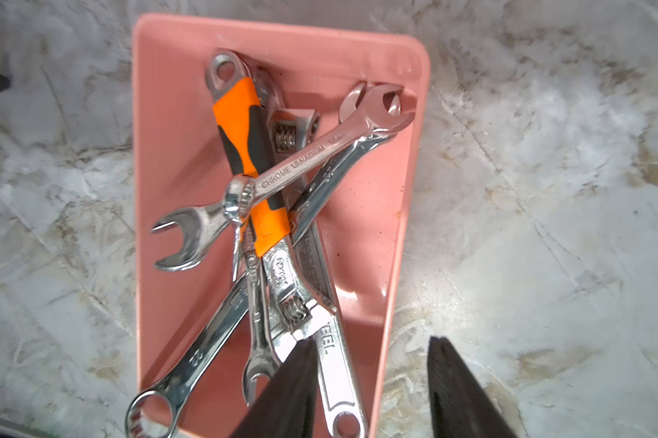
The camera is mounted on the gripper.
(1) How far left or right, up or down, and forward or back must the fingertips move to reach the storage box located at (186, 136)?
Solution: left 124 mm / up 27 mm / forward 123 mm
